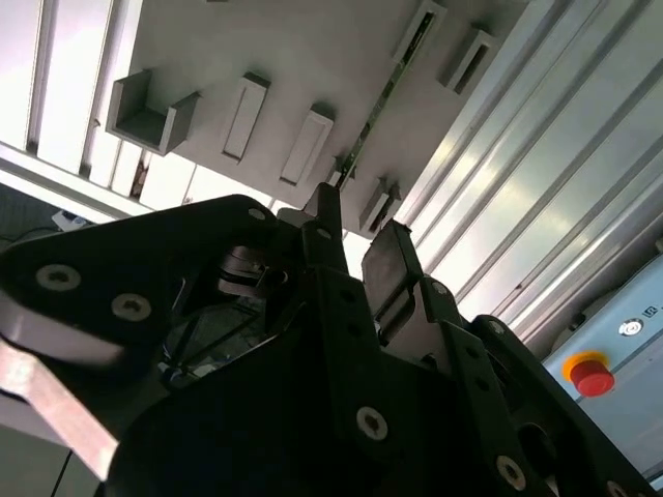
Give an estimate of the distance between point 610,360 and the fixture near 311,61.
Around 33.1 centimeters, point to point.
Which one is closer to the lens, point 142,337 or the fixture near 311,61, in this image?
Looks like point 142,337.
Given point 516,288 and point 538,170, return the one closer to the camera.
point 538,170
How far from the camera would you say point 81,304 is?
Depth: 6.4 centimeters.
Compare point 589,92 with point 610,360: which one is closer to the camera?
Point 589,92 is the nearer one.
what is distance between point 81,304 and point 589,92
Looks like 31.2 centimeters.
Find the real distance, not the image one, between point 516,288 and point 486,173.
It's about 11.6 centimeters.
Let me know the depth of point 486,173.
Depth: 29.9 centimeters.
